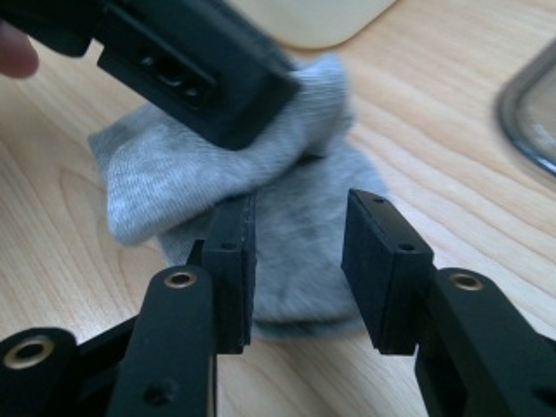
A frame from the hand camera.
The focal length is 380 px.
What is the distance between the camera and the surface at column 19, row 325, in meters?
0.116 meters

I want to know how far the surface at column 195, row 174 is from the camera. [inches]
3.9 inches

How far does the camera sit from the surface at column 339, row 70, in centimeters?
9.2 centimeters

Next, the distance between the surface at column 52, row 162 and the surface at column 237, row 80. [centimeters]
10.5 centimeters

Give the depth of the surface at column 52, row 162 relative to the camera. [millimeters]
148 millimeters

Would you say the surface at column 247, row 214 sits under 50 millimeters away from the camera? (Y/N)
N

